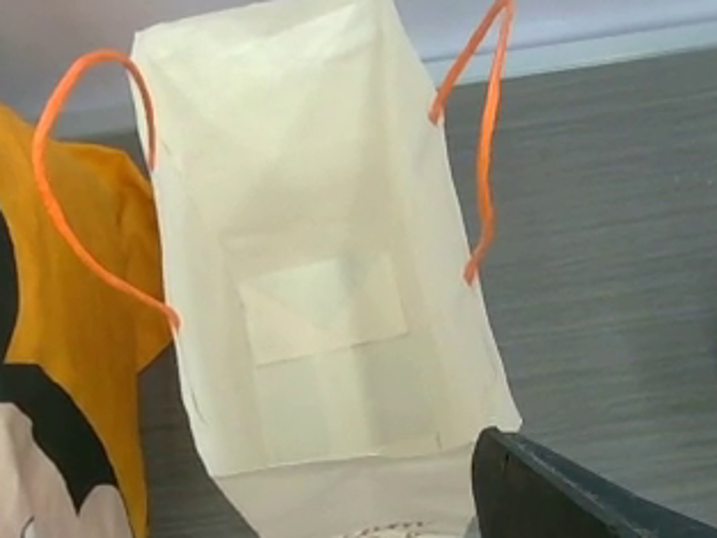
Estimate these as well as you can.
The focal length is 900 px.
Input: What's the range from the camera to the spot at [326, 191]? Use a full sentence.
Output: The distance between the camera and the spot at [326, 191] comes out to 56.8 cm.
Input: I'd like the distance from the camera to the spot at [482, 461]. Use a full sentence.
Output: The z-distance from the camera to the spot at [482, 461] is 14.9 cm.
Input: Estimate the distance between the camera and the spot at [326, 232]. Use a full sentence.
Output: From the viewpoint of this photo, the spot at [326, 232] is 63.3 cm away.
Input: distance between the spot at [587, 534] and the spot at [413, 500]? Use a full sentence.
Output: The vector from the spot at [587, 534] to the spot at [413, 500] has a length of 32.3 cm.
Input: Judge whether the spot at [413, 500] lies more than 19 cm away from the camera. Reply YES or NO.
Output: YES.
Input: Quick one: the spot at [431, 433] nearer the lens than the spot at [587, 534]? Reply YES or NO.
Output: NO.
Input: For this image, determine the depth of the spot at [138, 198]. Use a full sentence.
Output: The camera is separated from the spot at [138, 198] by 65.9 cm.
